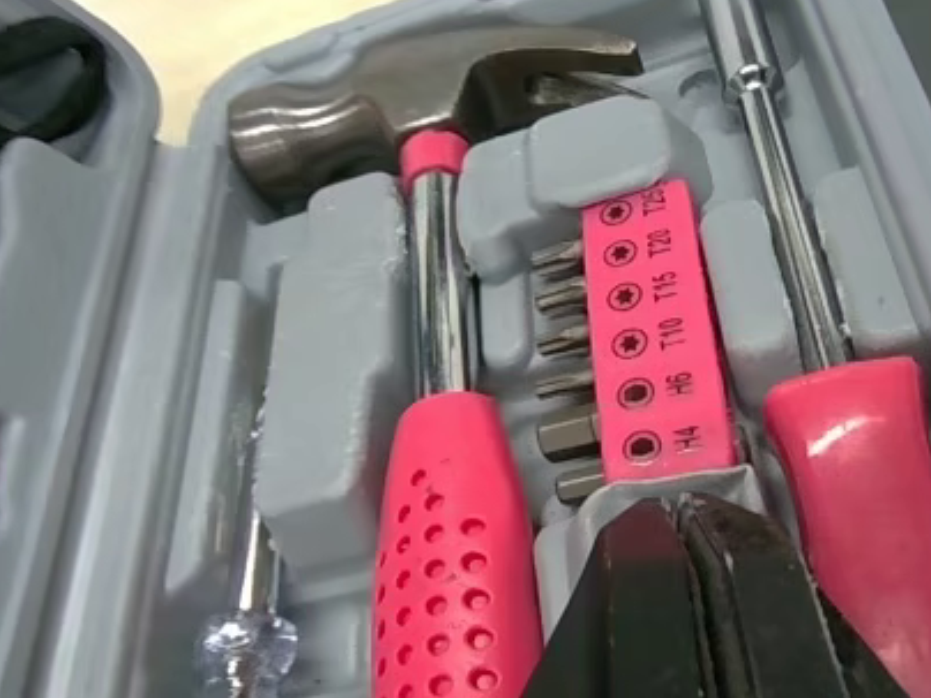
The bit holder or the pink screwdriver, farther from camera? the bit holder
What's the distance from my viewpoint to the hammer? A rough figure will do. about 0.11 m
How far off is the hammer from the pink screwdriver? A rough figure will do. about 0.05 m
